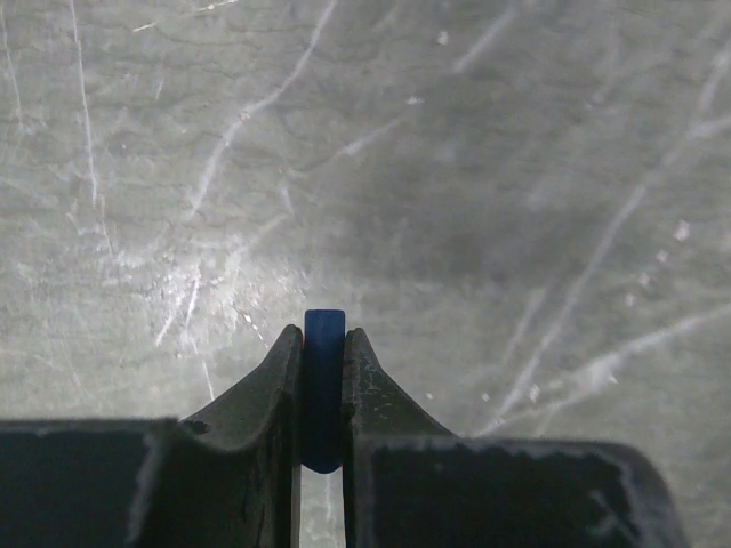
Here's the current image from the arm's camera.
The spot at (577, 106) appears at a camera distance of 6.5 inches.
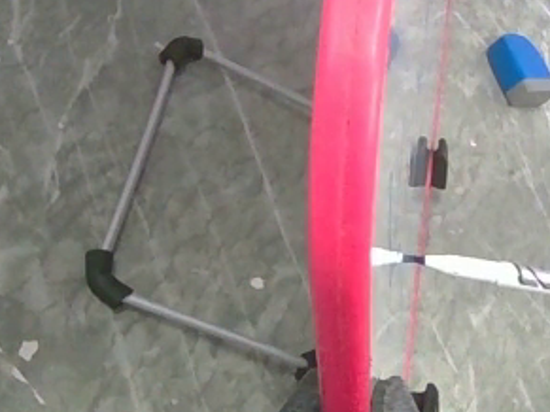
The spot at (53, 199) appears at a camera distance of 13.9 inches.
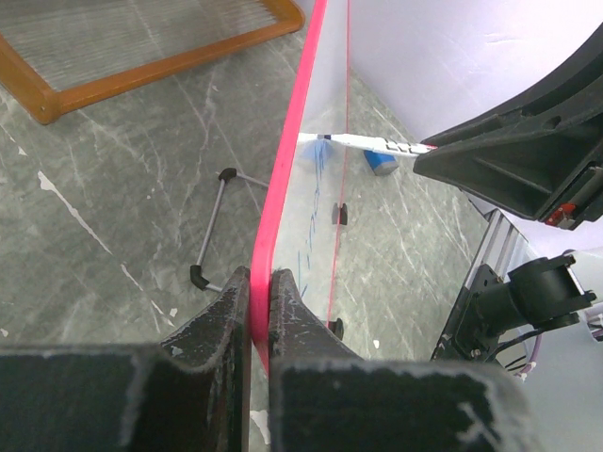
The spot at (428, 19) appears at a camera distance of 28.8 inches.
